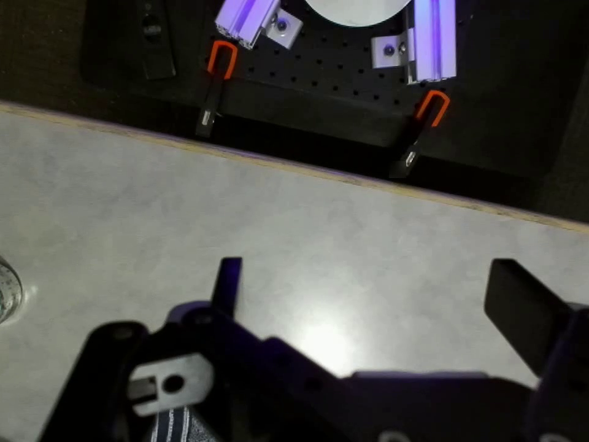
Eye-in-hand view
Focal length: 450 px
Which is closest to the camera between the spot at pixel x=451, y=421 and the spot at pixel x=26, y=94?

Between the spot at pixel x=451, y=421 and the spot at pixel x=26, y=94, the one more in the foreground is the spot at pixel x=451, y=421.

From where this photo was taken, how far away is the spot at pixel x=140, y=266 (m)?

The depth of the spot at pixel x=140, y=266 is 0.542 m.

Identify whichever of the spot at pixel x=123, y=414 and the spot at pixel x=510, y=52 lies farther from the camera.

Given the spot at pixel x=123, y=414 and the spot at pixel x=510, y=52, the farther one from the lens is the spot at pixel x=510, y=52.

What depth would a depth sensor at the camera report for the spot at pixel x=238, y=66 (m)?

The distance from the camera to the spot at pixel x=238, y=66 is 0.521 m.

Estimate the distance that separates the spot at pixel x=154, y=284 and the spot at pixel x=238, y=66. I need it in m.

The spot at pixel x=238, y=66 lies at a distance from the spot at pixel x=154, y=284 of about 0.279 m.

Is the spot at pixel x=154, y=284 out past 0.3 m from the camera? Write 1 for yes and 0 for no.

1

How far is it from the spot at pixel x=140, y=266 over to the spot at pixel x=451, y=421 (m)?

In the real scene, the spot at pixel x=140, y=266 and the spot at pixel x=451, y=421 are separated by 0.507 m, point to point.

